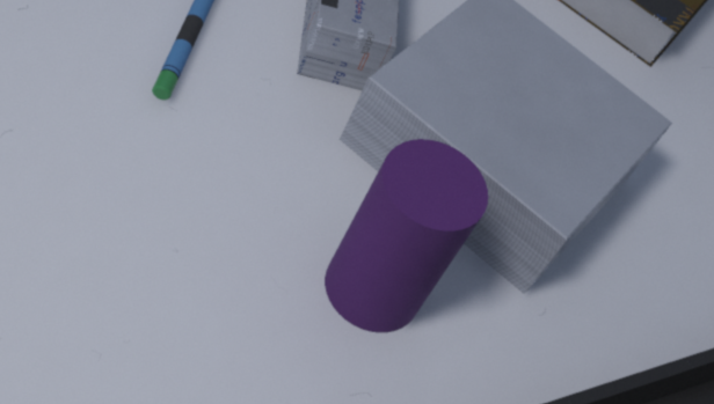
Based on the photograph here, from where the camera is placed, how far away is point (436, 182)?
54.9 cm

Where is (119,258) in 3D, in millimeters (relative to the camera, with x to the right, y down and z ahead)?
(-111, 27, 583)

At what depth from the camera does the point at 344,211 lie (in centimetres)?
64.0

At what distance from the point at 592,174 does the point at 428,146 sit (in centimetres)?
11.5

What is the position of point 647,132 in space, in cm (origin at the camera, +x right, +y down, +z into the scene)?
(15.4, -3.7, 66.4)

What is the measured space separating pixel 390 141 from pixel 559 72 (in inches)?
4.06

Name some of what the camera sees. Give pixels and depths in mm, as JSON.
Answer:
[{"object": "pen", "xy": [194, 22], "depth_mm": 670}, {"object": "box", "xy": [511, 125], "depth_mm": 637}, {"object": "cylinder", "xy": [405, 234], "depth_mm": 541}]

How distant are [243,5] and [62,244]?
7.74 inches

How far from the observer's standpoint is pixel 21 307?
55.3cm

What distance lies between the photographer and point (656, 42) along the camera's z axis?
0.768m

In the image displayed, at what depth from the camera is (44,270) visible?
568mm

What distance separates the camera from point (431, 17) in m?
0.745

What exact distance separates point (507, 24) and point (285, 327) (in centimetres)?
21.5

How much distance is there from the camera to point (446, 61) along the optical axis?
65.0 cm

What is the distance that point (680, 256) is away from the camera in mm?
693
